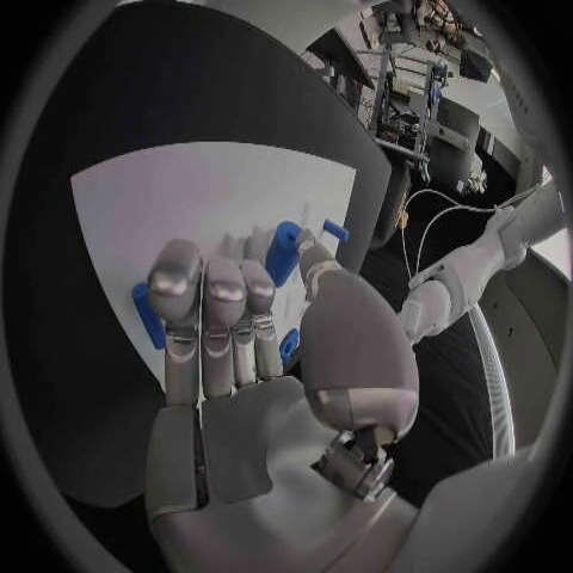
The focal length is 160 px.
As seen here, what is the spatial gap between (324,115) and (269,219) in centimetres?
13.2

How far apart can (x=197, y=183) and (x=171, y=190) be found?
0.020m

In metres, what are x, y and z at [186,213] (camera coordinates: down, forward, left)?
(-0.044, 0.105, 0.071)

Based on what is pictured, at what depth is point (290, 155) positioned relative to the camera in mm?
150

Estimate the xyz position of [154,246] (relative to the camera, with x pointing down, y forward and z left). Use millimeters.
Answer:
(-23, 95, 93)

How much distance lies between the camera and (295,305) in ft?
1.000

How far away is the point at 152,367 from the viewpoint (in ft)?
0.419

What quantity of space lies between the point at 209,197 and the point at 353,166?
0.907ft

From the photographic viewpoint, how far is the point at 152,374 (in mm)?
131

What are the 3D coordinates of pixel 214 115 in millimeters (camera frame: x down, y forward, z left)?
(-99, 86, 48)

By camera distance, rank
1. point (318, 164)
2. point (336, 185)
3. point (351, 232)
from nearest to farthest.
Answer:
point (318, 164) < point (336, 185) < point (351, 232)

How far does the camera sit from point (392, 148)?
0.794m

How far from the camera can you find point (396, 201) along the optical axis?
1.081 m

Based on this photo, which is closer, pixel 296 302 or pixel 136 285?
pixel 136 285

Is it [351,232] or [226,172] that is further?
[351,232]

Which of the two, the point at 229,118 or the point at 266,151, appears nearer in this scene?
the point at 229,118

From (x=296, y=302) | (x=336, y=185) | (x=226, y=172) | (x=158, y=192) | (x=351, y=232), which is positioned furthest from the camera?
(x=351, y=232)

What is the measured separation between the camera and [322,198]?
0.223 meters

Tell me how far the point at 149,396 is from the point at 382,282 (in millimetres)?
2229

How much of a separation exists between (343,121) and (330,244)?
0.182 metres

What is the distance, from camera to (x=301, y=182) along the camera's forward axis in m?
0.178

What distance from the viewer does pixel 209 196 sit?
112 millimetres

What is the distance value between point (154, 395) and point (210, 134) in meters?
0.225
